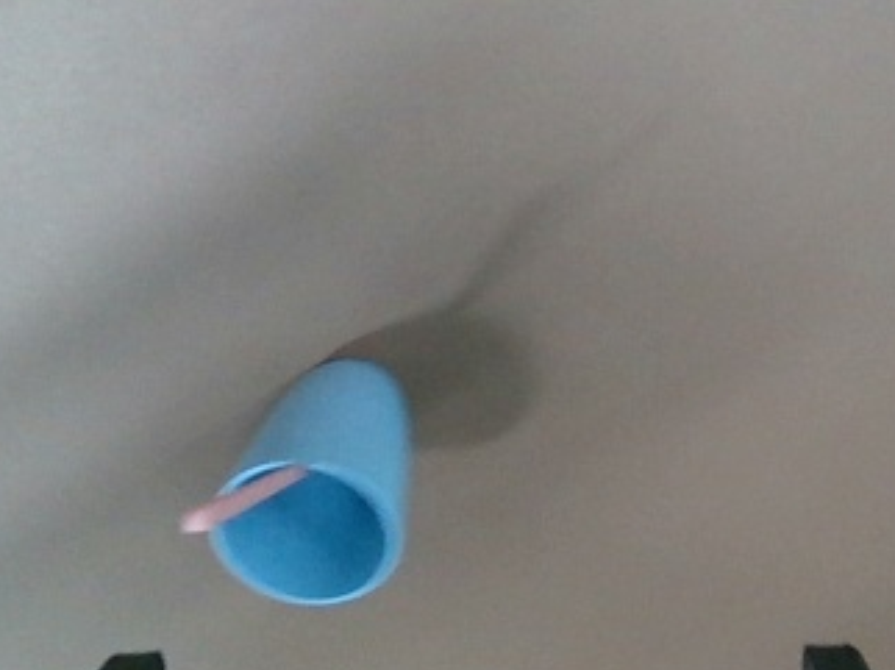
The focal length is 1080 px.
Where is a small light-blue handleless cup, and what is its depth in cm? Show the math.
Pixel: (321, 543)
Opposite edges: (302, 604), (324, 366)
Size in the image = √((324 - 302)² + (604 - 366)²) = 239 px
Physical size ≈ 11.4 cm
Depth = focal length · physical size / size in the image = 1080 · 11.4 / 239 = 51.5 cm
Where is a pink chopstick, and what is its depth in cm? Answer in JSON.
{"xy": [271, 485], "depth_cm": 44.2}
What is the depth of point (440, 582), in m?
0.60
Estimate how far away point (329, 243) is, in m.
0.51
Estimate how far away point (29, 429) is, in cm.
55.9
